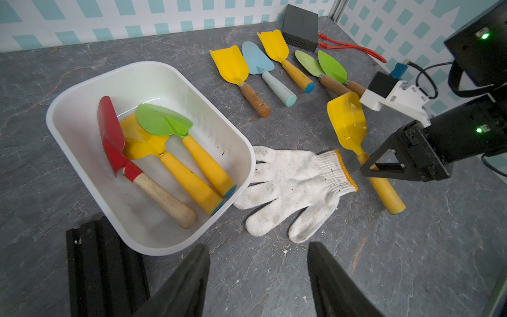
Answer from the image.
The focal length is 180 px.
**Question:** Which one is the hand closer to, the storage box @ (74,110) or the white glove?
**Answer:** The white glove.

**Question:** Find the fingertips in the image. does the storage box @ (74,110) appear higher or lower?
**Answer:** Higher.

